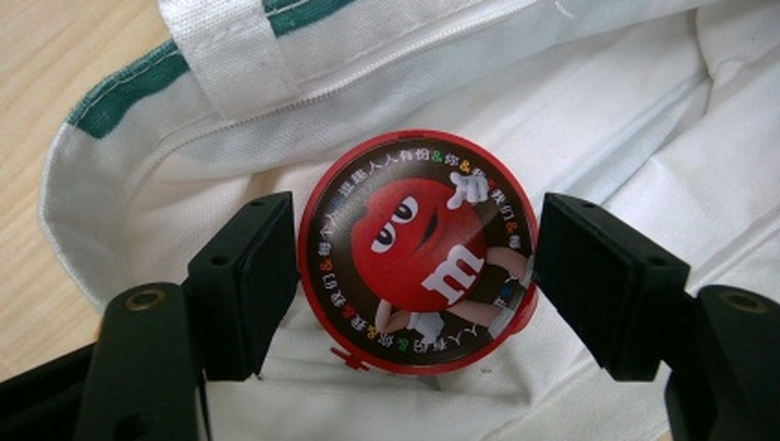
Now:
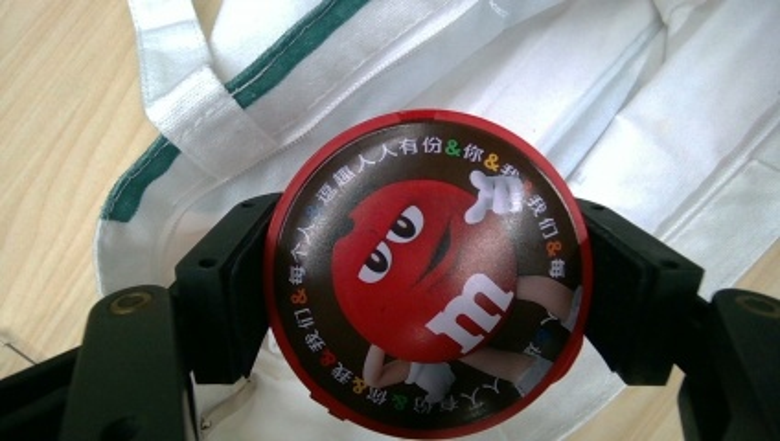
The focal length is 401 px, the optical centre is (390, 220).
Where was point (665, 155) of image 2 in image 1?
[697, 206]
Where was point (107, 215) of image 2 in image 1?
[76, 121]
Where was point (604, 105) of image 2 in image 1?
[640, 144]
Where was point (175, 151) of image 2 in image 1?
[182, 66]
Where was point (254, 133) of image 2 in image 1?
[280, 71]
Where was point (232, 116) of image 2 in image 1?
[261, 42]
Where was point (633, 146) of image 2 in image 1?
[666, 190]
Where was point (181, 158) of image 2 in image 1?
[186, 78]
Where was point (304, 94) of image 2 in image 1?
[346, 42]
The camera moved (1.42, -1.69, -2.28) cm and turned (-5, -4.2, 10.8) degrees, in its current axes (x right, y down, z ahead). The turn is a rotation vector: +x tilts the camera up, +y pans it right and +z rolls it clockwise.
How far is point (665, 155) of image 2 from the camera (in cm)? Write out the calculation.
Match in image 1: (697, 206)
Lens distortion: small
Corrected for the turn = (697, 206) rotated by (5, 4.2, -10.8) degrees = (739, 104)
Parallax in x = 739 − 665 = 74 px
Pixels from centre = 739 − 390 = 349 px
Depth = (focal length × move right − pixels from centre × move ahead) / parallax = (401 × 1.42 − 349 × (-2.28)) / 74 = (569.42 − (-795.72)) / 74 = 1365.14 / 74 = 18.4 cm
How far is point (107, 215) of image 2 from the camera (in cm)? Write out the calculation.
Match in image 1: (76, 121)
Lens distortion: small
Corrected for the turn = (76, 121) rotated by (5, 4.2, -10.8) degrees = (100, 146)
Parallax in y = 146 − 215 = -69 px
Pixels from centre = 146 − 220 = -74 px
Depth = (focal length × move down − pixels from centre × move ahead) / parallax = (401 × (-1.69) − (-74) × (-2.28)) / (-69) = (-677.69 − 168.72) / (-69) = -846.41 / (-69) = 12.3 cm
